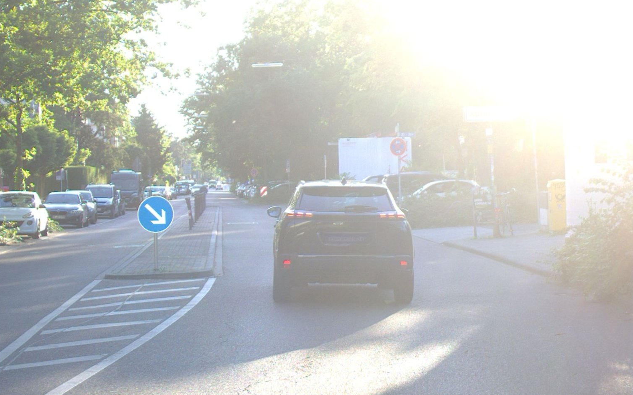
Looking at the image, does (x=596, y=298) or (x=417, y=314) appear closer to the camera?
(x=417, y=314)

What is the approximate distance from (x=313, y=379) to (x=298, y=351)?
1937 millimetres

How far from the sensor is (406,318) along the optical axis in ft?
52.9

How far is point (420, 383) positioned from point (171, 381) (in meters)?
1.91

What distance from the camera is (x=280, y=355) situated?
1273cm

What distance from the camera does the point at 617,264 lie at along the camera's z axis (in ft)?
62.0

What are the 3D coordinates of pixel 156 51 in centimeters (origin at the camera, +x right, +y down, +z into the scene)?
(-432, -392, 3881)

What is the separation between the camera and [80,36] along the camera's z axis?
39.3 meters

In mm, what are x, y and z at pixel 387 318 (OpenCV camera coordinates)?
(799, 1352, 16094)

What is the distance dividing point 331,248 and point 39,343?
173 inches

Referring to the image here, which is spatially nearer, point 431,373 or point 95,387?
point 95,387

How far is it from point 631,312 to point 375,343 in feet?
15.4

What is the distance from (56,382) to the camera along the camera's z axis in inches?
434

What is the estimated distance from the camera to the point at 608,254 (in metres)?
18.8

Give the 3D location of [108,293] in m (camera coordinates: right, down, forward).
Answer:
(-2.81, 1.29, 19.45)

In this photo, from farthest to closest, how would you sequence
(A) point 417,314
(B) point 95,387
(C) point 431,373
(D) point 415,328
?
(A) point 417,314, (D) point 415,328, (C) point 431,373, (B) point 95,387

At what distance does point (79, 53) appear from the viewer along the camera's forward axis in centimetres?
3776

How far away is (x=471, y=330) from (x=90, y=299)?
236 inches

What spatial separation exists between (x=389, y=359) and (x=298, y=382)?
159cm

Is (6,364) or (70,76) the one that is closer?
(6,364)

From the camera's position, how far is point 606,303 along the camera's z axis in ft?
60.1

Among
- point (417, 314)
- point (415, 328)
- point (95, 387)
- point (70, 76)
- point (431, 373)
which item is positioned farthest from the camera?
point (70, 76)

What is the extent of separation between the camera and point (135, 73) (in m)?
41.4
